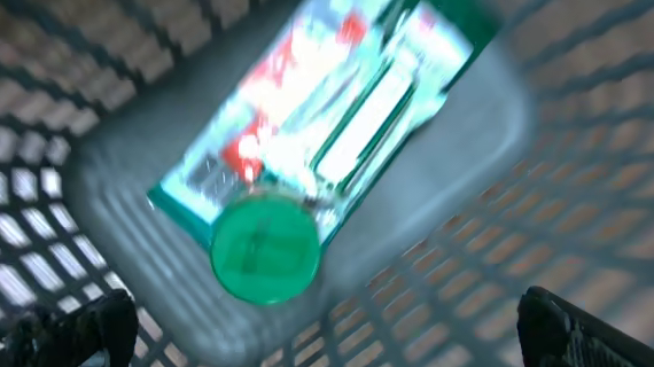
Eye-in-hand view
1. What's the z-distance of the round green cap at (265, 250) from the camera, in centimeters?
Around 22 centimeters
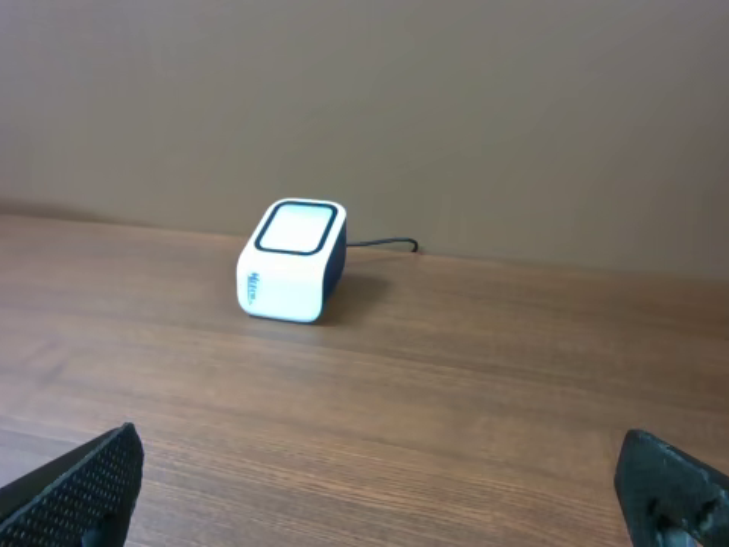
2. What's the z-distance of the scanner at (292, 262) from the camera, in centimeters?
Around 47 centimeters
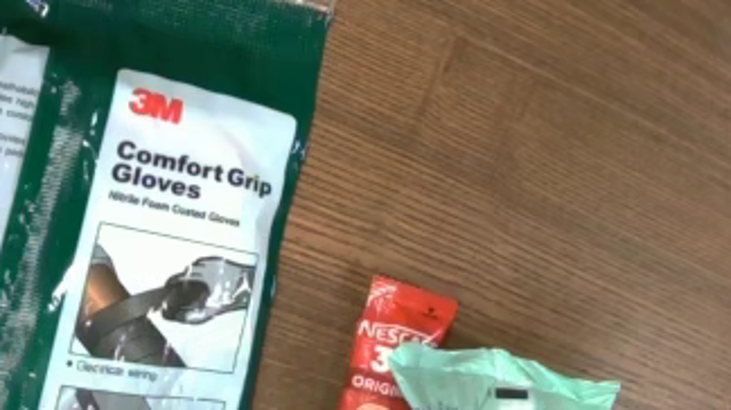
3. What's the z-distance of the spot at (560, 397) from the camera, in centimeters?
Around 24 centimeters
